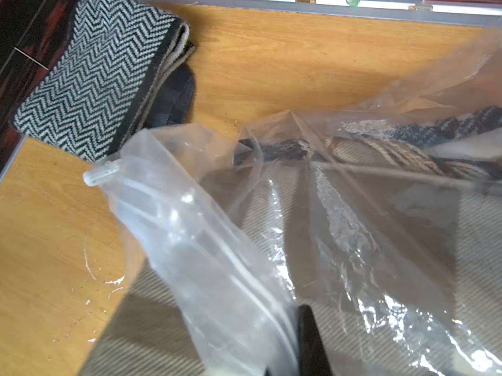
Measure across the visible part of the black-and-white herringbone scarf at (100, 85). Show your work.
Actual span ≈ 22.9 cm
Endpoints: (64, 150), (147, 5)
Apparent span = √((147 − 64)² + (150 − 5)²) = 167 px
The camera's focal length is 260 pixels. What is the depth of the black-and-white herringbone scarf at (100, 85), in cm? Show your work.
Depth = focal length × actual span / apparent span = 260 × 22.9 / 167 = 35.7 cm
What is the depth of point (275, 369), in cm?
6.7
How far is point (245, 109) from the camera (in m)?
0.385
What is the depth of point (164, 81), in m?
0.391
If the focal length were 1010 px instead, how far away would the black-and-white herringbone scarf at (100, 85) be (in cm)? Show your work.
Depth = focal length × actual span / apparent span = 1010 × 22.9 / 167 = 138.5 cm
